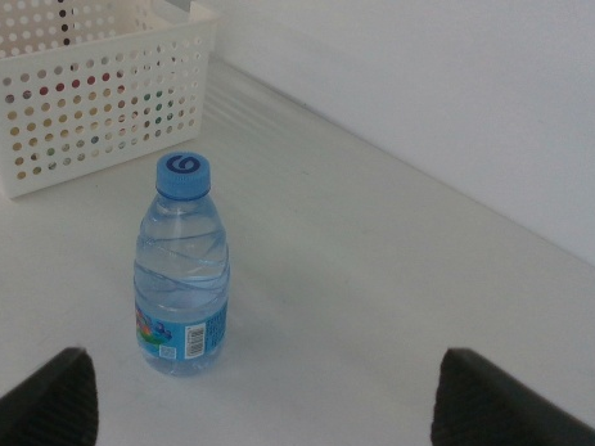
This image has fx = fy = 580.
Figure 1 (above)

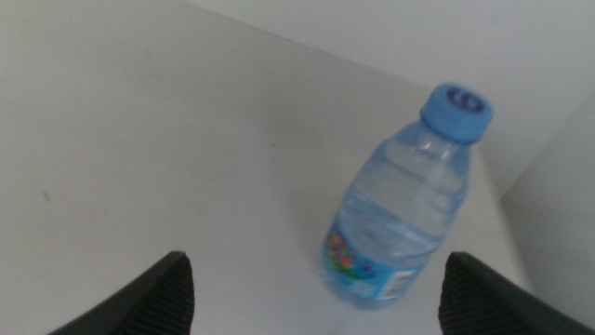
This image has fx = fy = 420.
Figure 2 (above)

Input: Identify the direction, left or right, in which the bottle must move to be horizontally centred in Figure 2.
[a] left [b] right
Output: a
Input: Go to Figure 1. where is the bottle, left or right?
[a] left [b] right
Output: a
